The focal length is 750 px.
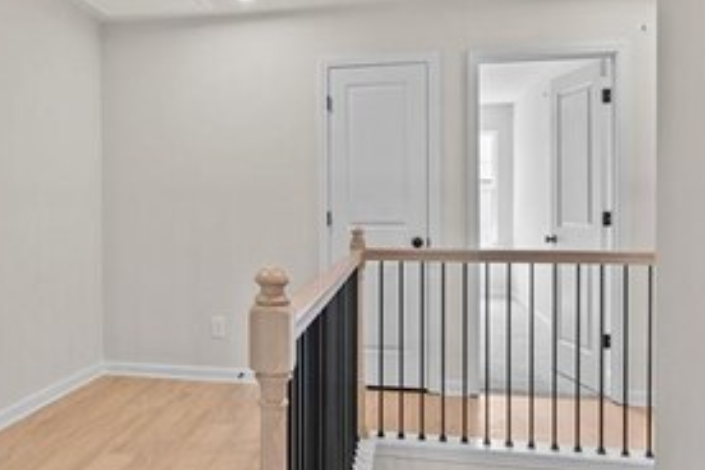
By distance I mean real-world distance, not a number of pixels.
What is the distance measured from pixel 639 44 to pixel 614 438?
7.08 ft

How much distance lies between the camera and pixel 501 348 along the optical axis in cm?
634

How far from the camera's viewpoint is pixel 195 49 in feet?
15.7

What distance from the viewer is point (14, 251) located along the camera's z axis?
3.74 m

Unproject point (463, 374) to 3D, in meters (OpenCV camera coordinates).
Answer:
(0.61, 0.81, 4.61)

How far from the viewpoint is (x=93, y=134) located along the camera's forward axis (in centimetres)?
471

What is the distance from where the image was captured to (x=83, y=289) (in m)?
4.57

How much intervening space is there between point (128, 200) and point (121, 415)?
1544mm

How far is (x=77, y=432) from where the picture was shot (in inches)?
142

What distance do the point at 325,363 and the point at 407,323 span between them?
2475 mm

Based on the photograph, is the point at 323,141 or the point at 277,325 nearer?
the point at 277,325

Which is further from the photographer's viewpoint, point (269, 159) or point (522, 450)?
point (269, 159)

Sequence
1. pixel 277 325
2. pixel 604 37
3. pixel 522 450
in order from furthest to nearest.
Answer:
pixel 604 37 → pixel 522 450 → pixel 277 325

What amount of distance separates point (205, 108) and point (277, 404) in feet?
11.9

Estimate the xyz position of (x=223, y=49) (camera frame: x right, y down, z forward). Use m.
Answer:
(-0.86, -1.21, 4.78)

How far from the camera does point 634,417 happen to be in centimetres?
452

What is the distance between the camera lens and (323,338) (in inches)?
88.9

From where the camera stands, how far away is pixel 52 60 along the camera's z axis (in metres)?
4.12

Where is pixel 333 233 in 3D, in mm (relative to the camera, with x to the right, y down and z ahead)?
(-152, -11, 4784)

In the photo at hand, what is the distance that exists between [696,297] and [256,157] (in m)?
2.97

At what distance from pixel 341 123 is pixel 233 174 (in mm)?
764

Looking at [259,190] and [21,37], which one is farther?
[259,190]

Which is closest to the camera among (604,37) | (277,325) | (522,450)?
(277,325)
